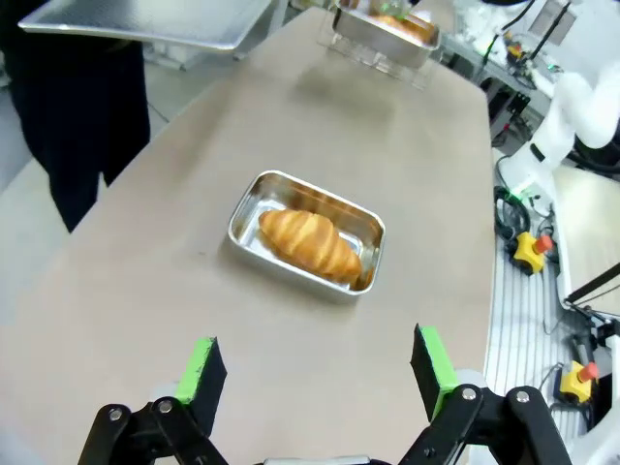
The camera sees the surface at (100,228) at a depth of 404 millimeters.
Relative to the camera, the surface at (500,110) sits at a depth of 1869 millimeters.
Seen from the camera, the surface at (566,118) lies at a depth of 729 millimeters.
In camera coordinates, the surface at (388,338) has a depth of 443 millimeters.
